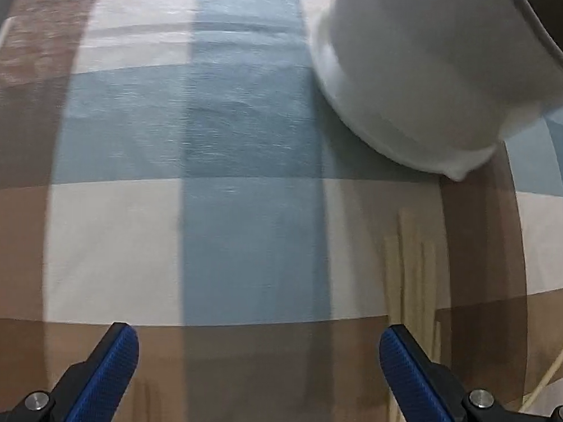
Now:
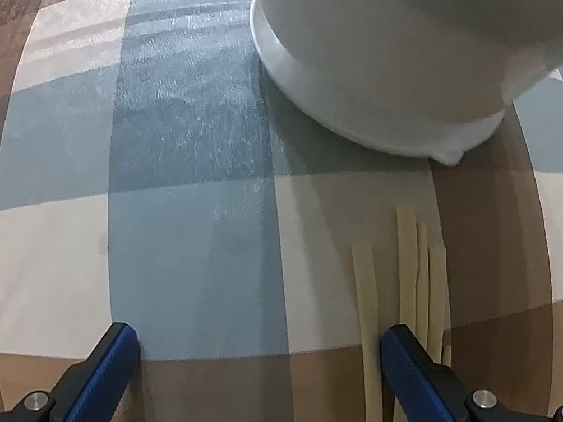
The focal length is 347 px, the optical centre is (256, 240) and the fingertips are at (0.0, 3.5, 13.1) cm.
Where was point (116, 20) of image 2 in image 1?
[181, 23]
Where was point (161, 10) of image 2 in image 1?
[224, 22]
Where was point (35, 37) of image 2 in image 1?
[95, 24]
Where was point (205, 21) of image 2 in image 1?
[265, 38]
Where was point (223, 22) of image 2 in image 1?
[281, 42]
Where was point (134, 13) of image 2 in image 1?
[199, 20]
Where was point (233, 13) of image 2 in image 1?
[289, 36]
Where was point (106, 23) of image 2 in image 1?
[171, 25]
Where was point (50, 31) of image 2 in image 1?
[112, 21]
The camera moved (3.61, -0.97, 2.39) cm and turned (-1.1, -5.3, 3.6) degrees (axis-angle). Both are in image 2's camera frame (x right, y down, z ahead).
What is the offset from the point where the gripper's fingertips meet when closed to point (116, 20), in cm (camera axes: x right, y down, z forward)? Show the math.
Same point in image 1: (181, 23)
Lens distortion: too large to triangulate
Depth ≈ 13.7 cm
Right of the camera ≈ -7.0 cm
Down from the camera ≈ -11.0 cm
Offset = (right, down, depth) - fingertips = (-7.0, -11.0, 13.7) - (0.0, 3.5, 13.1) = (-7.0, -14.5, 0.6) cm
If I closed now, would that point be between the fingertips? no
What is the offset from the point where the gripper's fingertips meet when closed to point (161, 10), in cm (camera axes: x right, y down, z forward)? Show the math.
Same point in image 1: (224, 22)
Lens distortion: too large to triangulate
Depth ≈ 13.8 cm
Right of the camera ≈ -4.7 cm
Down from the camera ≈ -11.3 cm
Offset = (right, down, depth) - fingertips = (-4.7, -11.3, 13.8) - (0.0, 3.5, 13.1) = (-4.7, -14.8, 0.7) cm
If I closed now, would that point be between the fingertips? no
